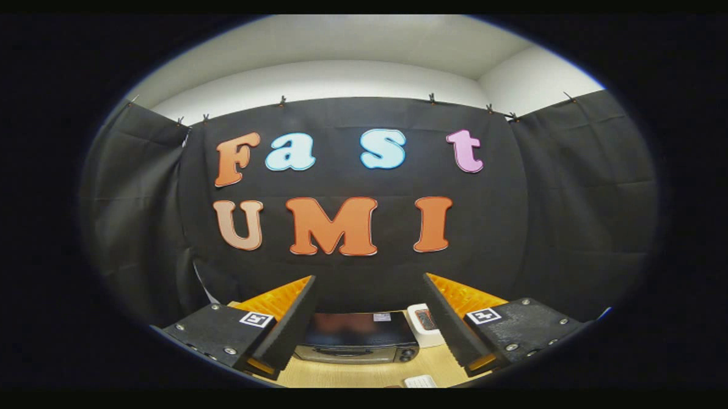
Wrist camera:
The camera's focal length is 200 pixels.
lens-to-pixel (278,165) distance - 87.1 centimeters
lens-to-pixel (259,259) distance - 86.5 centimeters
lens-to-pixel (227,290) distance - 85.1 centimeters
camera depth of pixel (377,271) - 84.8 centimeters
pixel (323,158) distance to camera - 87.7 centimeters
pixel (255,216) camera range - 86.9 centimeters
viewer distance to pixel (532,259) - 77.7 centimeters
